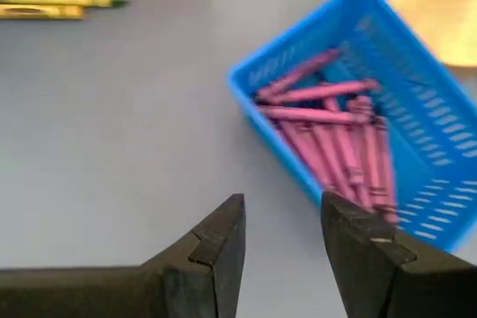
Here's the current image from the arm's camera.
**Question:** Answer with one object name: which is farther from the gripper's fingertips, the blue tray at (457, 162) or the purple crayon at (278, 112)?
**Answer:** blue tray

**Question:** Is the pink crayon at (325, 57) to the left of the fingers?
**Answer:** No.

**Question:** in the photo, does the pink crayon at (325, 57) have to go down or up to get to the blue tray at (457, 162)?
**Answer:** down

